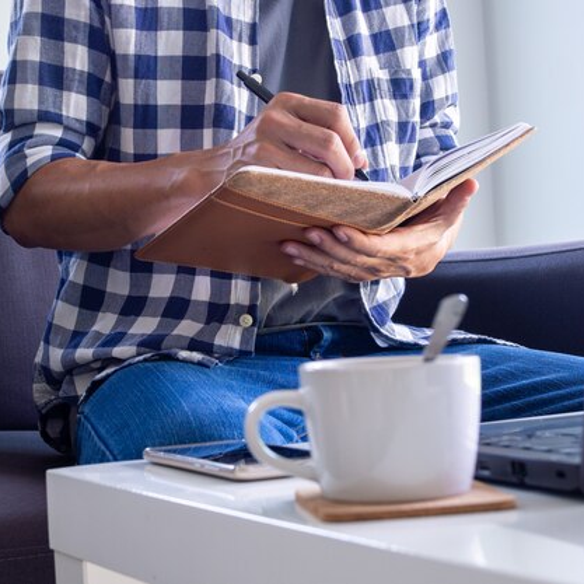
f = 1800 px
(1) Depth order question: does the book cover come after the black pen at pixel x=266, y=100 going away from the camera? Write 1 for yes and 0 for no.
Solution: 0
(2) I want to know how far the white coffee mug is from the camera. Measure in cm. Digits only.
Solution: 84.3
(3) How far into the scene is the smartphone at pixel x=223, y=458, counting from the camera (cm)? Digits only.
Solution: 104.1
(4) For this image, determine the depth of the surface at x=209, y=286. Measure in cm. Digits only.
Solution: 148.8
(5) Of the surface at x=399, y=374 and the surface at x=313, y=343, which has the smaller depth?
Solution: surface at x=399, y=374
